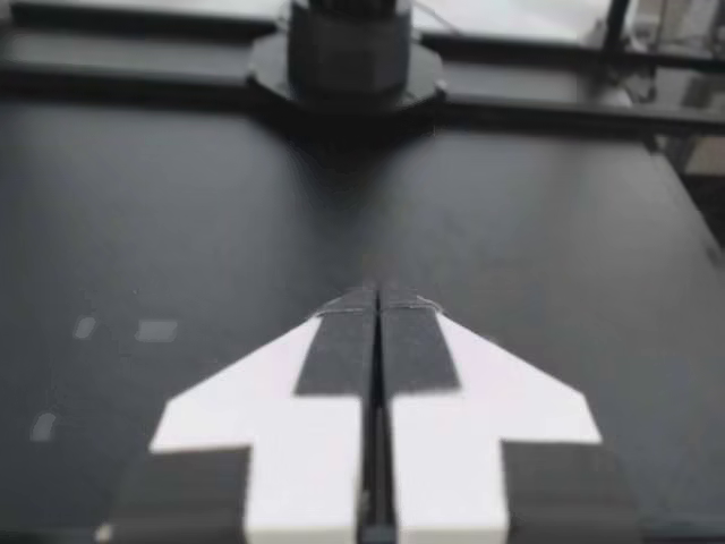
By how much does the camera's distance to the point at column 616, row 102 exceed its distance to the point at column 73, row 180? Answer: 20.3 cm
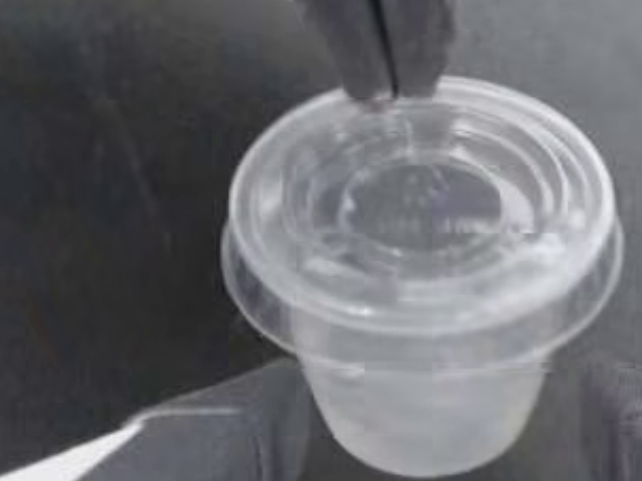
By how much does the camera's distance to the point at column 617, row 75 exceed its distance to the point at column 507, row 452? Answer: 2.8 cm
